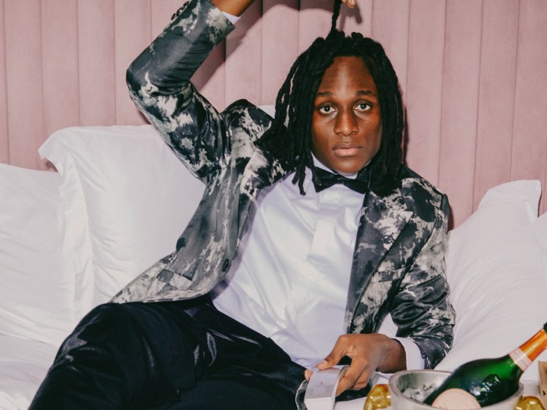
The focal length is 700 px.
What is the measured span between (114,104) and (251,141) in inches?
19.4

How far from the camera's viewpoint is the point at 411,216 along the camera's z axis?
1.52 metres

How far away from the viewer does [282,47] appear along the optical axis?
182 centimetres

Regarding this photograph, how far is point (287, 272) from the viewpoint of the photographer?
152cm

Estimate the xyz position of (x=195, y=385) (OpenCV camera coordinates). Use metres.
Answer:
(-0.15, 0.34, 1.32)

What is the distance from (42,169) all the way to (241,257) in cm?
66

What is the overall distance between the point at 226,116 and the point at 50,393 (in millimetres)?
766

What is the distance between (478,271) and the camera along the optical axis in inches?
63.5

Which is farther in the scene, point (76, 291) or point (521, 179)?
point (521, 179)

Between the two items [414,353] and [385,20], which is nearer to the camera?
[414,353]

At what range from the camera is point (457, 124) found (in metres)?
1.89

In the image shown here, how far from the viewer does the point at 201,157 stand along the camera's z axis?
153 cm

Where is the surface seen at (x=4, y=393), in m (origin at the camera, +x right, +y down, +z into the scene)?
(-0.48, 0.33, 1.21)

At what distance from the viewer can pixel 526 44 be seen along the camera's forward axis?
1.86 m

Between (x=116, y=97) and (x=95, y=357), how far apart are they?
2.86 ft

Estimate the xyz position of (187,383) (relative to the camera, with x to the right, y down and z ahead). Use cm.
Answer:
(-16, 33, 128)

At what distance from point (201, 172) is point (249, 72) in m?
0.40

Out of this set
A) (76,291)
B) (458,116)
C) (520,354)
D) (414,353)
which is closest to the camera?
(520,354)

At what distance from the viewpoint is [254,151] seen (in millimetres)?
1515

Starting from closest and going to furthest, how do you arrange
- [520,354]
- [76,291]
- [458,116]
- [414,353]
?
[520,354]
[414,353]
[76,291]
[458,116]

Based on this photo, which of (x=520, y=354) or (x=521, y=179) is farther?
(x=521, y=179)

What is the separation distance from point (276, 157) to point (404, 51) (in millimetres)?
541

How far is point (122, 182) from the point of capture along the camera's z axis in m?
1.58
